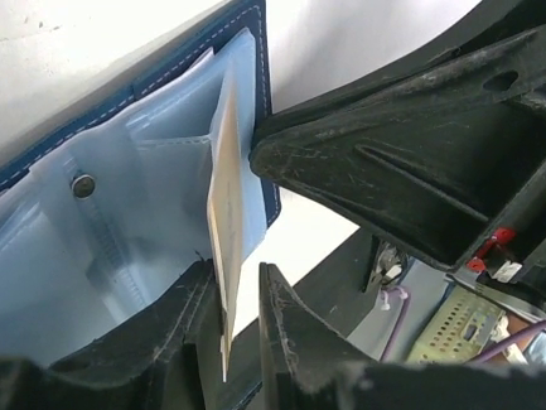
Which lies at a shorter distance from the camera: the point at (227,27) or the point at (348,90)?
the point at (227,27)
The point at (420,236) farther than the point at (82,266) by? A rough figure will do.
approximately 4 cm
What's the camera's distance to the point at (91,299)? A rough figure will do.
approximately 14 cm
